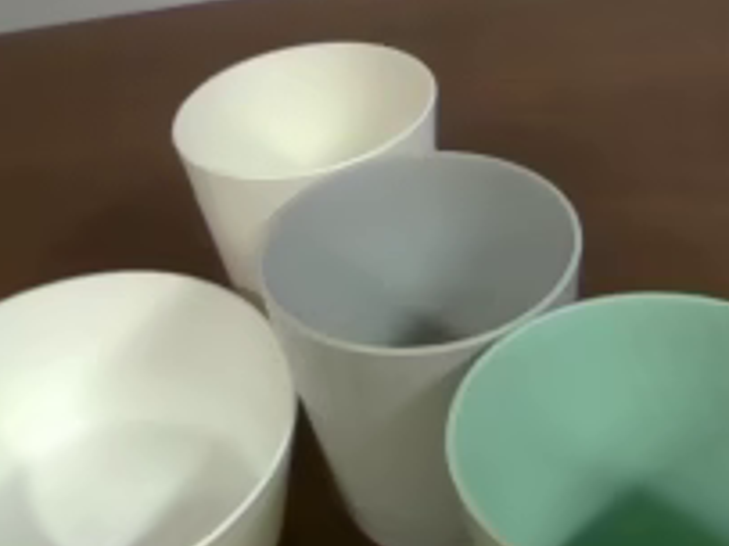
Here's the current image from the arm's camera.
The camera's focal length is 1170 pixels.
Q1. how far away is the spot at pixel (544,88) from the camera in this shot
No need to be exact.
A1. 49 cm

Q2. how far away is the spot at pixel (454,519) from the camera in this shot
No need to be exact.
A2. 29 cm

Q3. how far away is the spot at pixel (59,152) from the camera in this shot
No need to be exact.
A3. 51 cm

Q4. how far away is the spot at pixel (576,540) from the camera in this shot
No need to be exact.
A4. 28 cm

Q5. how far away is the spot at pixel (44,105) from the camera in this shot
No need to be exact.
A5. 55 cm

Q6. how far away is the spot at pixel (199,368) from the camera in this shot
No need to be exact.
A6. 36 cm

